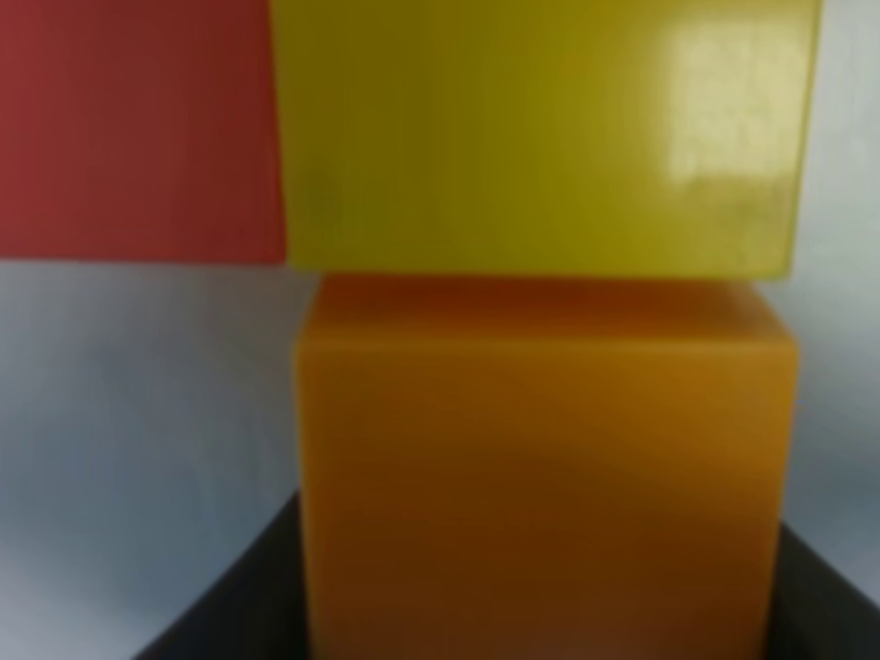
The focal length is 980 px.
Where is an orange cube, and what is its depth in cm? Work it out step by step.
Location: (545, 461)
Opposite edges: (303, 468), (783, 468)
Span in pixels = 783 - 303 = 480 px
Actual span ~ 3.9 cm
Distance = focal length * actual span / span in pixels = 980 * 3.9 / 480 = 8.0 cm
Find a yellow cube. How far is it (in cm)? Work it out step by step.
Location: (542, 77)
Opposite edges: (277, 80), (811, 80)
Span in pixels = 811 - 277 = 534 px
Actual span ~ 3.9 cm
Distance = focal length * actual span / span in pixels = 980 * 3.9 / 534 = 7.2 cm
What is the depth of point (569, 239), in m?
0.07
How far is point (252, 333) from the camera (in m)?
0.12
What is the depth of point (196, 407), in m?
0.13
